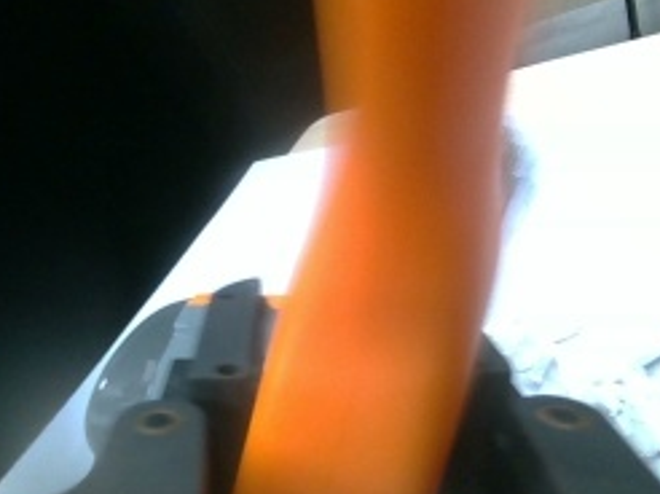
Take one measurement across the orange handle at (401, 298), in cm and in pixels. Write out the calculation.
Physical span ~ 2.6 cm
Edges: (298, 275), (481, 317)
Apparent span = sqrt((481 - 298)**2 + (317 - 275)**2) = 188 px
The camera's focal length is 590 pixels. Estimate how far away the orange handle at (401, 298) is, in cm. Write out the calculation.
Distance from the camera = focal length * physical span / apparent span = 590 * 2.6 / 188 = 8.2 cm
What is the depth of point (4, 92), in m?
0.92
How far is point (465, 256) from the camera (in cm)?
7.8
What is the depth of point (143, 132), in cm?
109.3
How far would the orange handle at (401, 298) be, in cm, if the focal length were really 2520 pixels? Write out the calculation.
Distance from the camera = focal length * physical span / apparent span = 2520 * 2.6 / 188 = 34.9 cm
